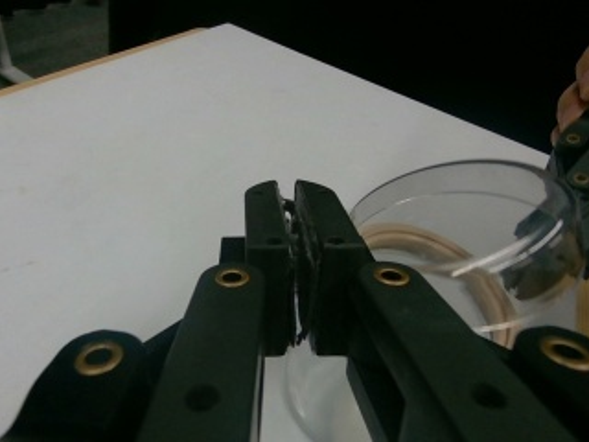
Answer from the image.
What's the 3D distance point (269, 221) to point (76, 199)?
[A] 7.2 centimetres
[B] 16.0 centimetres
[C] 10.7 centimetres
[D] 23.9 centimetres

[D] 23.9 centimetres

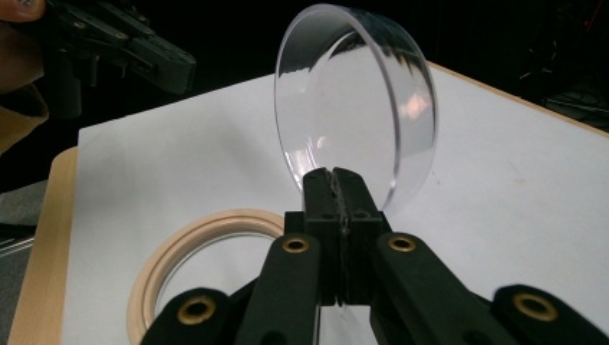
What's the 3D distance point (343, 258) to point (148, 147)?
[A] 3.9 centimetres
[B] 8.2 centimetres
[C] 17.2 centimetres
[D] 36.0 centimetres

[D] 36.0 centimetres

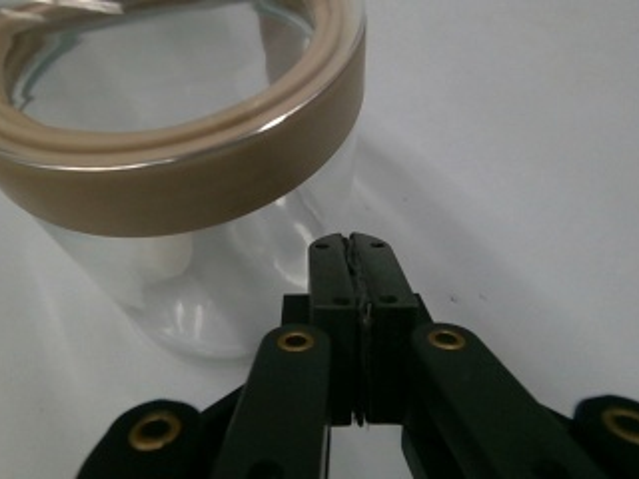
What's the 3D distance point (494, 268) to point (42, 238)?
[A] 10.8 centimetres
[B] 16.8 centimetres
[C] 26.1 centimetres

[B] 16.8 centimetres

